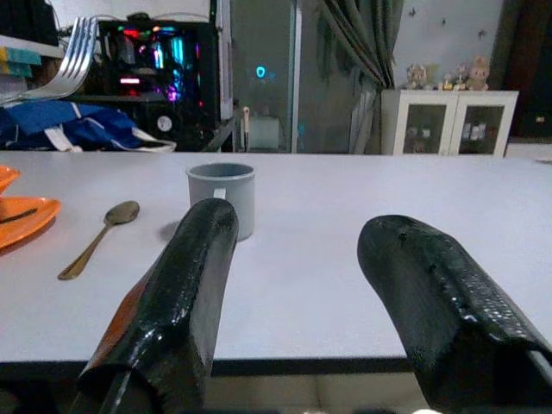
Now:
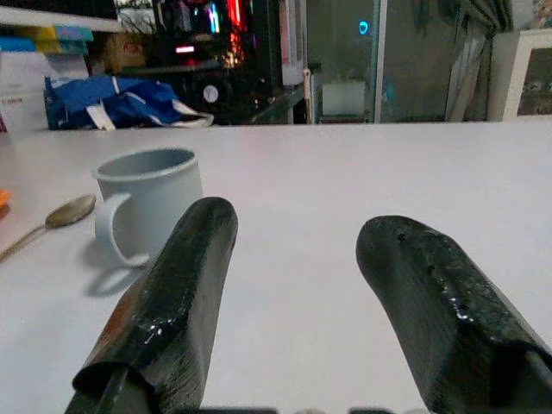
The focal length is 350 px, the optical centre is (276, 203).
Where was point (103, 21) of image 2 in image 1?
[47, 47]
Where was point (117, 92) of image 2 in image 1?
[79, 117]
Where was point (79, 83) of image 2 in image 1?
[36, 105]
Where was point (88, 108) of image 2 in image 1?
[46, 130]
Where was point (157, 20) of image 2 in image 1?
[103, 51]
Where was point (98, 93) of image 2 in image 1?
[58, 117]
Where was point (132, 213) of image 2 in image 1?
[229, 200]
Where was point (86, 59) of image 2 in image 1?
[28, 81]
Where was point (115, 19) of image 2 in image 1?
[56, 45]
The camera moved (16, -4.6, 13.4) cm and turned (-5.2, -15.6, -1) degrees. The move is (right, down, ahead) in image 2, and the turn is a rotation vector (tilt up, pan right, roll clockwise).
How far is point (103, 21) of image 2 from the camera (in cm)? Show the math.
Same point in image 1: (47, 47)
Lens distortion: small
Without the rotation = (47, 47) rotated by (5.2, 15.6, 1) degrees = (161, 27)
Shift in x = 161 - 103 = 58 px
Pixels from centre = 161 - 276 = -115 px
Depth = (focal length * move right - pixels from centre * move ahead) / shift = (350 * 16 - (-115) * 13.4) / 58 = (5600 - (-1541)) / 58 = 7141 / 58 = 123.1 cm
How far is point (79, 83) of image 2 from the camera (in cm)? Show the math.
Same point in image 1: (36, 105)
Lens distortion: small
Without the rotation = (36, 105) rotated by (5.2, 15.6, 1) degrees = (154, 82)
Shift in x = 154 - 79 = 75 px
Pixels from centre = 154 - 276 = -122 px
Depth = (focal length * move right - pixels from centre * move ahead) / shift = (350 * 16 - (-122) * 13.4) / 75 = (5600 - (-1634.8)) / 75 = 7234.8 / 75 = 96.5 cm
